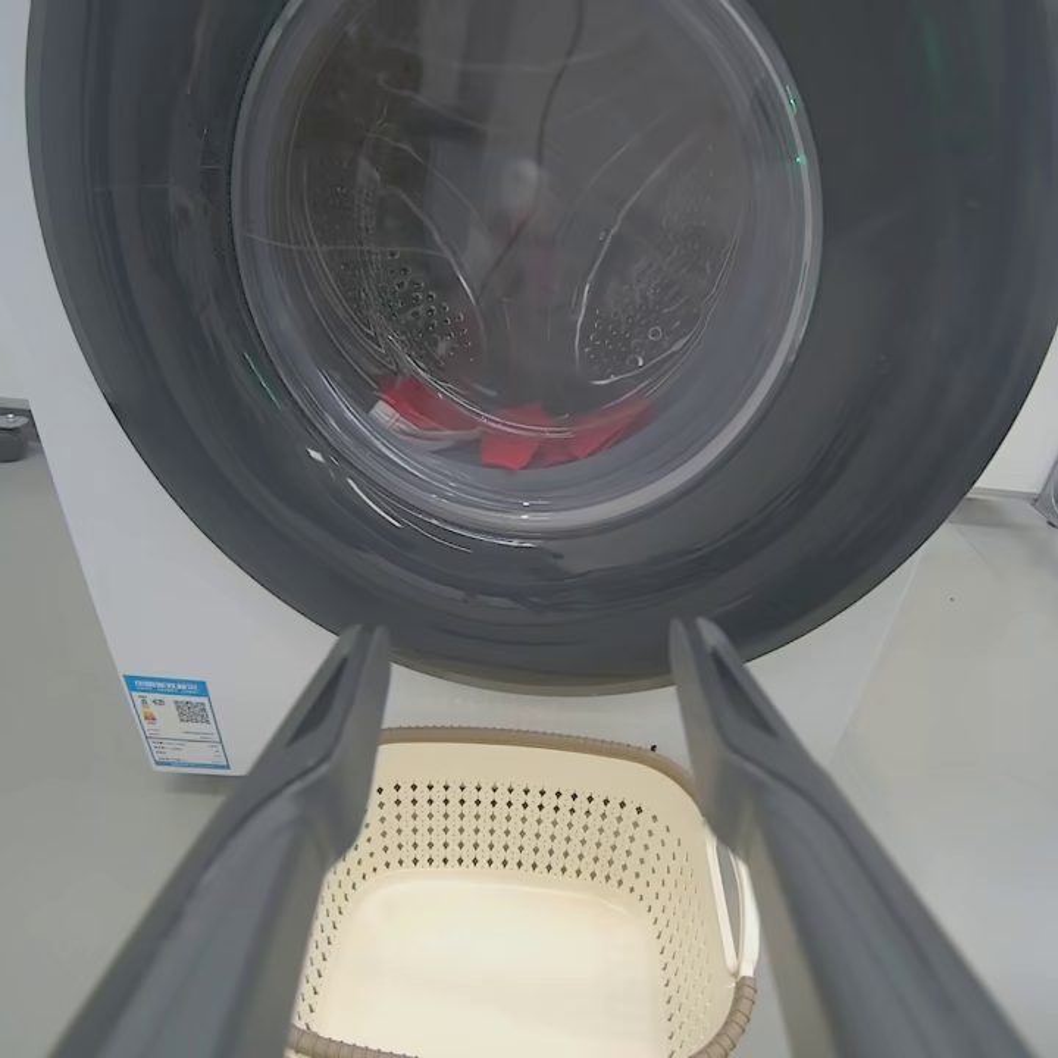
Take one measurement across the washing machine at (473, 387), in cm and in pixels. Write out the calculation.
Actual size ≈ 49.1 cm
Endpoints: (31, 387), (1027, 387)
Apparent size = 1027 - 31 = 996 px
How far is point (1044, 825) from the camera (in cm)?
61.8
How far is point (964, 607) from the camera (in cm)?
88.8
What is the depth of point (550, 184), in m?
0.388
